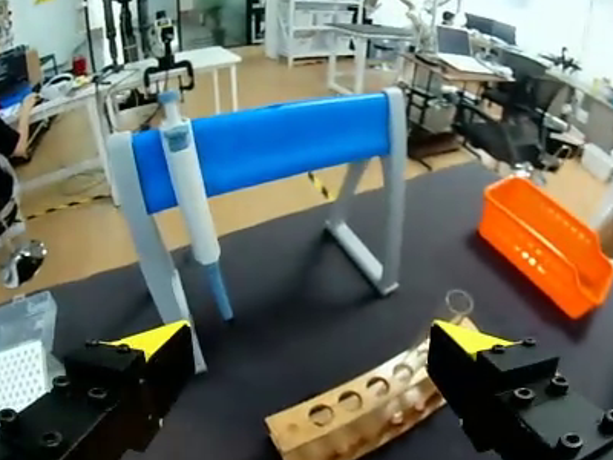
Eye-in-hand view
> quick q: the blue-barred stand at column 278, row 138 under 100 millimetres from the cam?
No
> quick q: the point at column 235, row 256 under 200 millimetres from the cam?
No
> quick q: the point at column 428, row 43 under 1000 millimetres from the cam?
No
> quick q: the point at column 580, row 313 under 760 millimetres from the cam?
Yes
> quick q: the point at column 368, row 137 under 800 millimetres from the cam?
Yes
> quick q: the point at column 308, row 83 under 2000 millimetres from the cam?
No
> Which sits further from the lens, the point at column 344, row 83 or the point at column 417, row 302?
point at column 344, row 83
